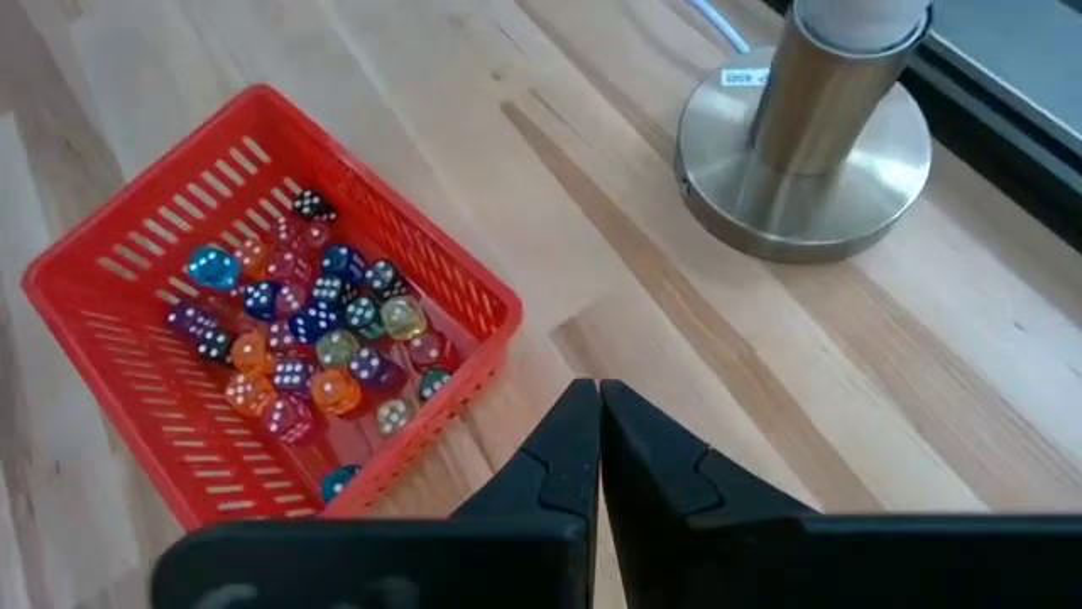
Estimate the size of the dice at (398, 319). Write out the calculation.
Actual size ~ 1.7 cm
Endpoints: (383, 327), (421, 308)
Size in the image = sqrt((421 - 383)**2 + (327 - 308)**2) = 42 px
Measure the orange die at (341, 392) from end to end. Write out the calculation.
Actual size ~ 1.8 cm
Endpoints: (311, 392), (360, 392)
Size in the image = 360 - 311 = 49 px
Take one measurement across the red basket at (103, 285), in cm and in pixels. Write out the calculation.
Actual size ~ 11.4 cm
Endpoints: (127, 443), (415, 210)
Size in the image = sqrt((415 - 127)**2 + (443 - 210)**2) = 370 px
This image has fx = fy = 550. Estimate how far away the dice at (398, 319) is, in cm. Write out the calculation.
Distance = focal length * actual size / size in the image = 550 * 1.7 / 42 = 22.3 cm
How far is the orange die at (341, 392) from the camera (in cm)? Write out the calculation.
Distance = focal length * actual size / size in the image = 550 * 1.8 / 49 = 20.2 cm
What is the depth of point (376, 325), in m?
0.221
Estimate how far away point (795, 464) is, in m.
0.193
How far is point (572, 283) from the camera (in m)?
0.230
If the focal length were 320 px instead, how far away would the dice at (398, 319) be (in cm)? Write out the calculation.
Distance = focal length * actual size / size in the image = 320 * 1.7 / 42 = 13.0 cm
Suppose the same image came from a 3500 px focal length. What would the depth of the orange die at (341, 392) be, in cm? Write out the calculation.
Distance = focal length * actual size / size in the image = 3500 * 1.8 / 49 = 128.6 cm
